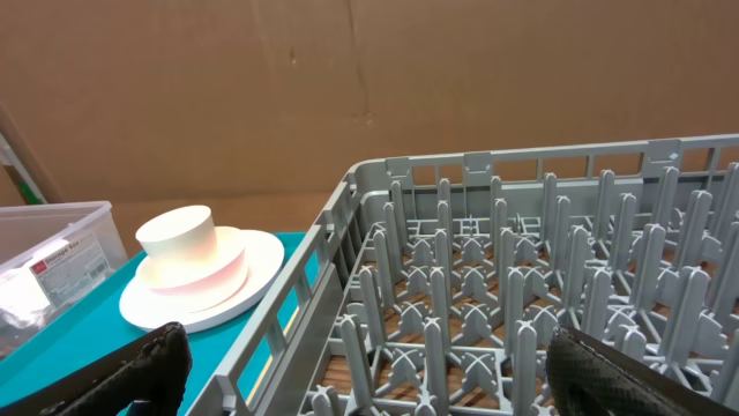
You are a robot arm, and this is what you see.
How far off is the grey dish rack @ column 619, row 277 from the hand's fingertips? Use centimeters. A rough figure will do. Just the number. 34
Where does the small white cup sit, left or right, with respect to the gripper? left
What's the camera depth reading for the small white cup? Use centimeters. A rough figure will do. Just the number. 37
Compute the distance along the gripper's forward axis from the finger tips to the teal tray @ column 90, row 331. Use centimeters. A rough figure will do. Just the number. 24
Does the teal tray lie on the left-hand or right-hand side of the gripper? left
